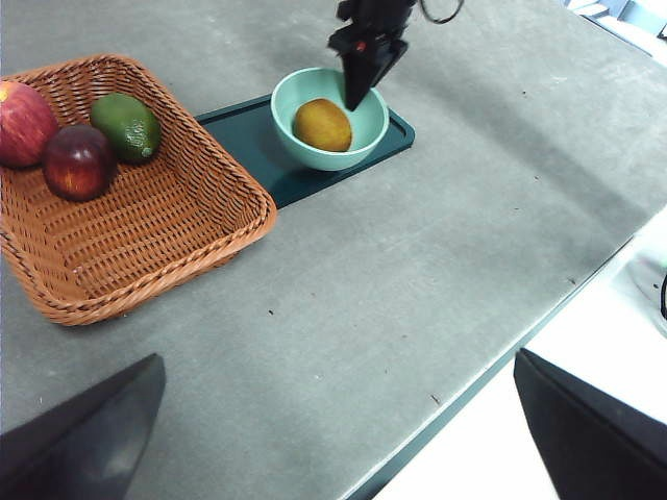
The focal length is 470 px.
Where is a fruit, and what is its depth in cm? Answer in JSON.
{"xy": [322, 124], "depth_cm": 50.9}
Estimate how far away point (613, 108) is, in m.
0.760
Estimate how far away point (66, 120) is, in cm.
50.4
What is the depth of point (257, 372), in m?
0.383
